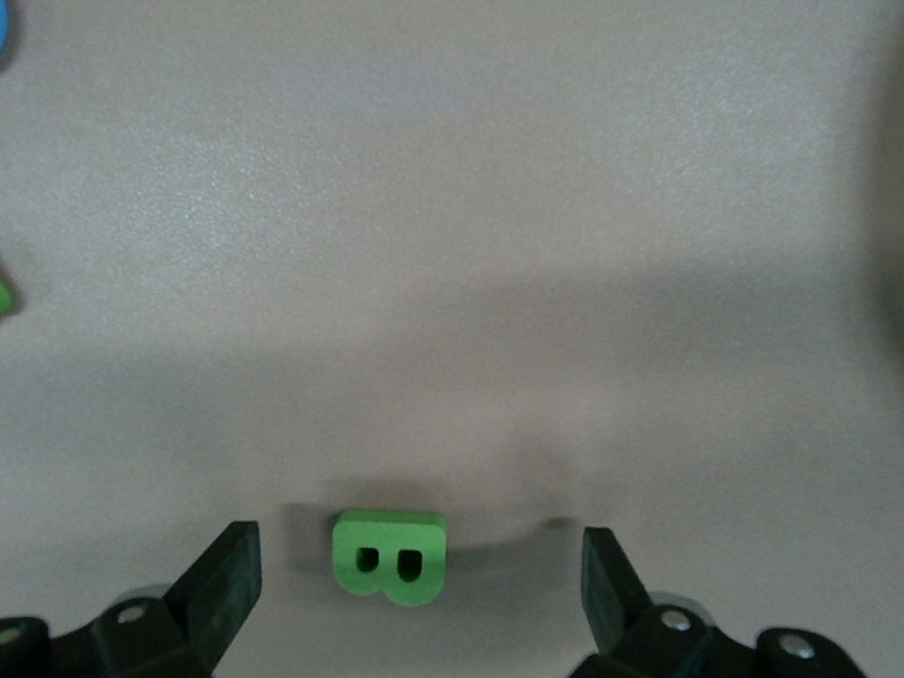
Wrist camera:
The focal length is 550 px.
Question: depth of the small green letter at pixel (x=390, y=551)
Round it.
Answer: about 14 cm

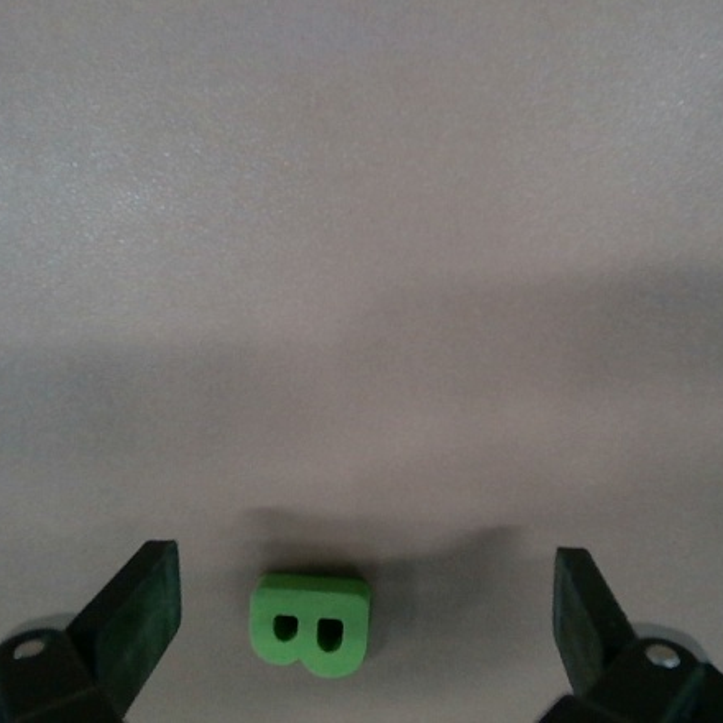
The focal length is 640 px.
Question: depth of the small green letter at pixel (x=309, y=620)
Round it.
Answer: about 16 cm

